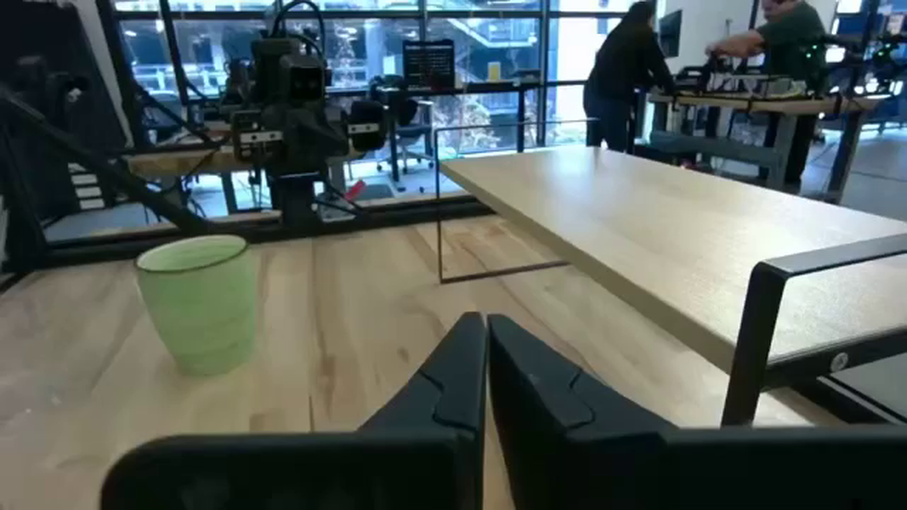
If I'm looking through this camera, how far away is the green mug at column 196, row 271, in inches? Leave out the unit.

13.8

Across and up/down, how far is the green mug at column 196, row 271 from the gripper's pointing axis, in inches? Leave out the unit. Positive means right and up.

(-8.1, -3.1)

